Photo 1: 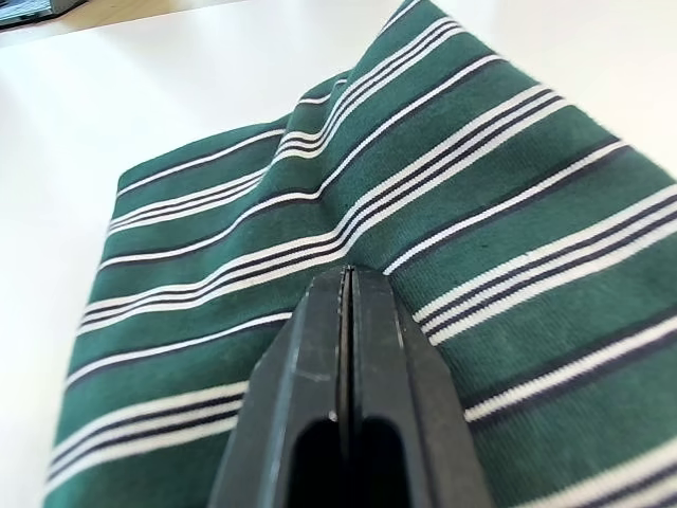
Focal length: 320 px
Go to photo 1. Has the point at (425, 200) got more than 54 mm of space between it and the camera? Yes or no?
Yes

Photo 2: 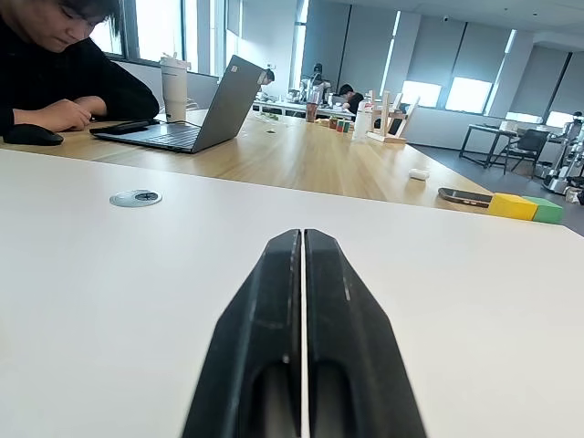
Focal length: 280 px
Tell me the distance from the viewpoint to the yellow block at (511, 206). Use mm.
About 510 mm

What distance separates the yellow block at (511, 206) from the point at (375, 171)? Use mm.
About 316 mm

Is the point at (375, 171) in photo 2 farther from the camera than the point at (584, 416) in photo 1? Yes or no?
Yes

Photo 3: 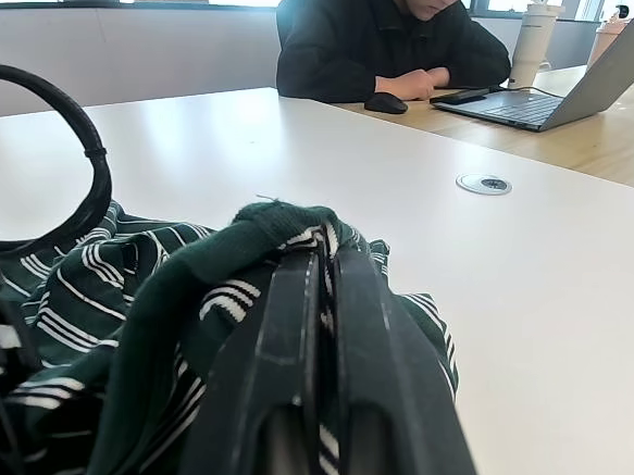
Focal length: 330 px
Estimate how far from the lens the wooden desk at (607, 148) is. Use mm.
About 493 mm

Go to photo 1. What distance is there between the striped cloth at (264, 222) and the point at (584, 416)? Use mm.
About 97 mm

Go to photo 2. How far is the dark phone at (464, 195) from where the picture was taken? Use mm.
About 584 mm

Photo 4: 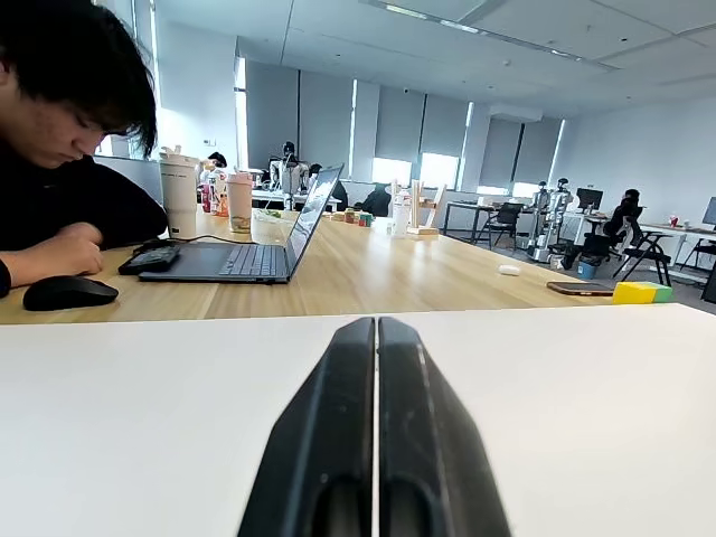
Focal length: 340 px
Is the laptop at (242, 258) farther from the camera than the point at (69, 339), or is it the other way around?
The laptop at (242, 258)

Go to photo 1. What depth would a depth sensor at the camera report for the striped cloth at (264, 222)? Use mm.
About 108 mm

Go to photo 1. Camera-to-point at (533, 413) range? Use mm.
About 64 mm

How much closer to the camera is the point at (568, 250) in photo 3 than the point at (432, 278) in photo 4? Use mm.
368 mm

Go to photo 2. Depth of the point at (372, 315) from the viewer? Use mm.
About 63 mm

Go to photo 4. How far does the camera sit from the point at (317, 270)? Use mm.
About 614 mm

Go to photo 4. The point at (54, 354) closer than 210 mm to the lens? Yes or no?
No

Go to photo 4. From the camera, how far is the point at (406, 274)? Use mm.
About 642 mm

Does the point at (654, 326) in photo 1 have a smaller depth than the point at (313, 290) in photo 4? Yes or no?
Yes

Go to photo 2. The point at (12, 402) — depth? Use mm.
About 133 mm

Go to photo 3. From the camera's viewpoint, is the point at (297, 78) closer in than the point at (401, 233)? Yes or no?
No

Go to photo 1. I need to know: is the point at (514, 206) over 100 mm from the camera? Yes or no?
No

